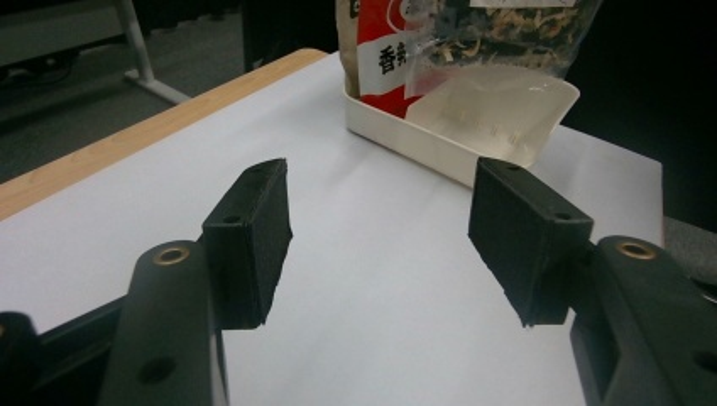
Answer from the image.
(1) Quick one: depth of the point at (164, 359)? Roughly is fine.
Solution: The point at (164, 359) sits about 0.05 meters away.
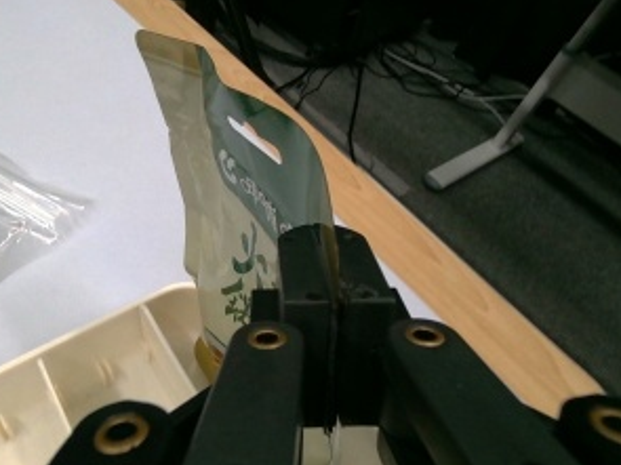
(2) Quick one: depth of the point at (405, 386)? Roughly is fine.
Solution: The point at (405, 386) sits about 0.06 meters away.
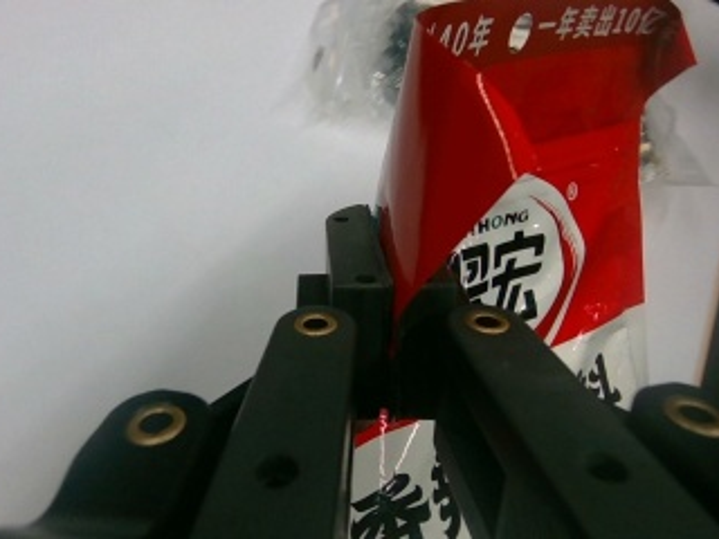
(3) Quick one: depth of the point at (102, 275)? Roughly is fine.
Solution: The point at (102, 275) sits about 0.21 meters away.
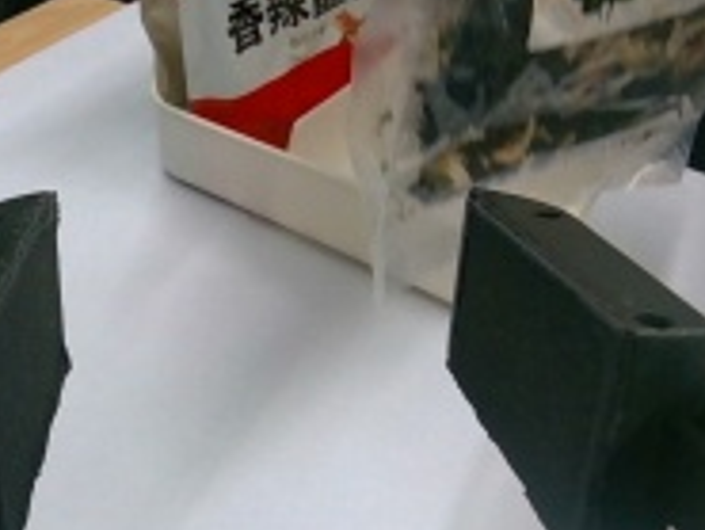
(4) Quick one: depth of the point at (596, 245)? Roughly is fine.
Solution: The point at (596, 245) sits about 0.10 meters away.
